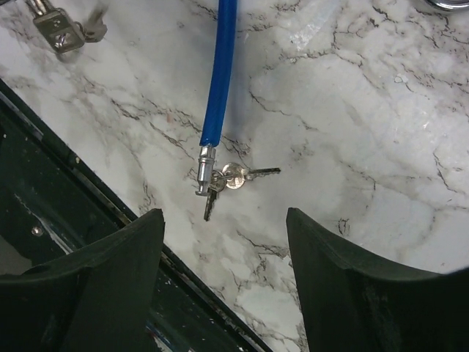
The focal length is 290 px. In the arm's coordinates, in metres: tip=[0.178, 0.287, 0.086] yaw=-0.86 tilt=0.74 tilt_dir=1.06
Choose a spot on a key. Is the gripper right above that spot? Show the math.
Key: pixel (237, 175)
Spot straight below the gripper: (257, 185)
Offset right in the picture ≈ -0.015 m
Offset up in the picture ≈ 0.008 m
Picture right, in the arm's axes = (cos(yaw), sin(yaw)) = (cos(-0.86), sin(-0.86)) = (0.652, -0.758)
Picture up, in the arm's axes = (-sin(yaw), cos(yaw)) = (0.758, 0.652)
Move = offset right · picture right + offset up · picture up = -0.015 · (0.652, -0.758) + 0.008 · (0.758, 0.652) = (-0.004, 0.017) m
Goal = tip + move = (0.178, 0.287) + (-0.004, 0.017) = (0.174, 0.304) m
Length of the move = √((-0.004)² + 0.017²) = 0.017 m
Lined up (within 0.02 m)? 0.017 < 0.02, so yes
